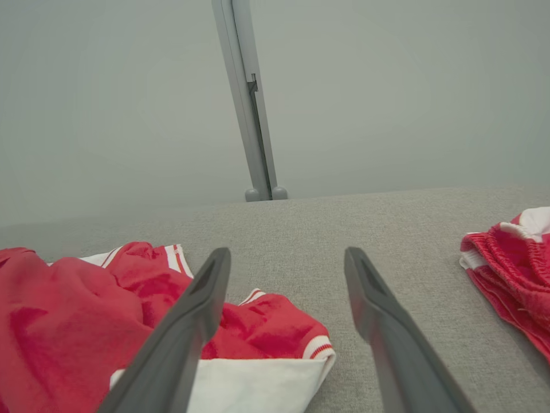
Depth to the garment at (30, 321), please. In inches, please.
7.1 in

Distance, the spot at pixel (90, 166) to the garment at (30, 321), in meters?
0.719 m

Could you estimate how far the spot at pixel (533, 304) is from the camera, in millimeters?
160 mm

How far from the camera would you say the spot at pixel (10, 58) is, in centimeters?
66.3 cm

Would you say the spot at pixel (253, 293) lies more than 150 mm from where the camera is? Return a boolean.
true

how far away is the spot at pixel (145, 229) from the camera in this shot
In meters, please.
0.384 m

